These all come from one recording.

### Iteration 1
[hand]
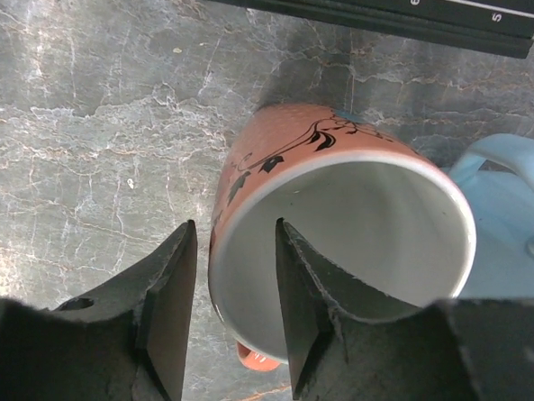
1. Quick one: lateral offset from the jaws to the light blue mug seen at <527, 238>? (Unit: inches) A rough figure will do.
right by 4 inches
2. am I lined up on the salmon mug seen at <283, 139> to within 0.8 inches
no

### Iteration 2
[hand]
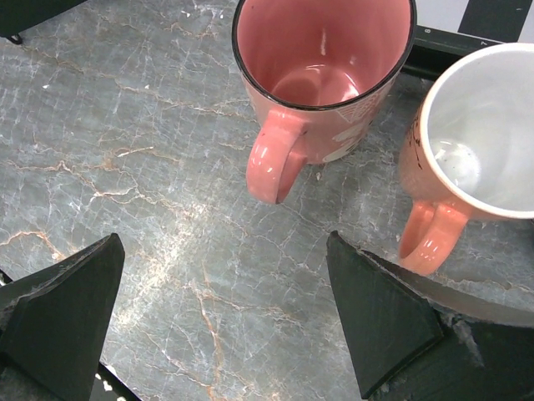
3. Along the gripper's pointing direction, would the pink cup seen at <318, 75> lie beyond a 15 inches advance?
no
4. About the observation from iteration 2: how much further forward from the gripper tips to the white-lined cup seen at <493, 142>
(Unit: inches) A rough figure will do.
about 4 inches

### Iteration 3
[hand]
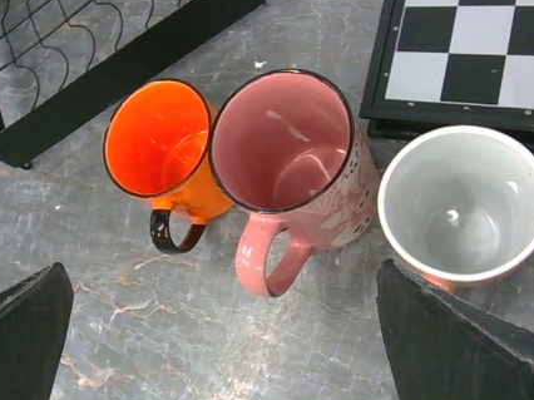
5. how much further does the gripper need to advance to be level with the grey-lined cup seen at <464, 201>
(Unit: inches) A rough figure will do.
about 6 inches
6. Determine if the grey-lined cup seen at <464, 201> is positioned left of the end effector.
no
